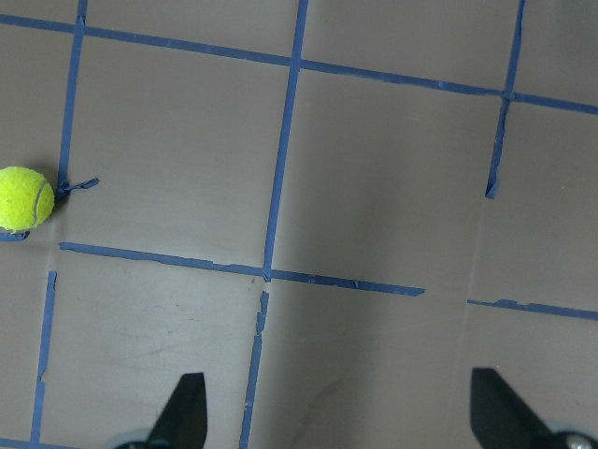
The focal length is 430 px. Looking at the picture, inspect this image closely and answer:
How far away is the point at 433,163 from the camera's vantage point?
49.7 centimetres

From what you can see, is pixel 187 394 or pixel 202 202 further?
pixel 202 202

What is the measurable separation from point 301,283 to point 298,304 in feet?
0.080

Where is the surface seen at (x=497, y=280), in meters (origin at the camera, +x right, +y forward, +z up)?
(0.229, 0.508, -0.066)

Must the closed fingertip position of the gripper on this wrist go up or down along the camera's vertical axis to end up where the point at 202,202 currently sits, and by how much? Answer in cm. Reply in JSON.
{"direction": "up", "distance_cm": 8.3}

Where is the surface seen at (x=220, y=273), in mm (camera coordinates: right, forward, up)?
(-95, 497, -57)

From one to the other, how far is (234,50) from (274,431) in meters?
0.442

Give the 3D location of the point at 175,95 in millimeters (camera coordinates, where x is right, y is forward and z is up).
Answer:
(-143, 482, 143)

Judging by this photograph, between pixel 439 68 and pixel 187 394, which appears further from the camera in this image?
pixel 439 68

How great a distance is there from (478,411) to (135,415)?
0.475m

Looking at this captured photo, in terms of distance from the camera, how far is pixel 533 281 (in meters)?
0.510

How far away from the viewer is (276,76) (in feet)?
1.590

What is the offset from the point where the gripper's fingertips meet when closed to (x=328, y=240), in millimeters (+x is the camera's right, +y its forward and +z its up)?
(17, 339, 39)

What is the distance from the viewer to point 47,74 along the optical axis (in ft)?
1.560

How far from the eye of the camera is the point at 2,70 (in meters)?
0.473

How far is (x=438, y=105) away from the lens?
19.40 inches

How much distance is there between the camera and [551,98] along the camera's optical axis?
1.629ft

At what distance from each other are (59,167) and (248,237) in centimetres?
22.4

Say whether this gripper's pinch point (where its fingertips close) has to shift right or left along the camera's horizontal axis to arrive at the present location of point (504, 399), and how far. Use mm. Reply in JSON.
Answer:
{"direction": "right", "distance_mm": 45}

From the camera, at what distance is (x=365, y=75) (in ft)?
1.600

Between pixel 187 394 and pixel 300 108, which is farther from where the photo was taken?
pixel 300 108

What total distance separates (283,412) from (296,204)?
246mm

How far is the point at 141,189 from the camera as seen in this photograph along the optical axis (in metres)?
0.488

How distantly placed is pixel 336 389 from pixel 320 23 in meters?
0.421

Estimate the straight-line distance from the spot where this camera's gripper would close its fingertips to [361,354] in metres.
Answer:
0.366
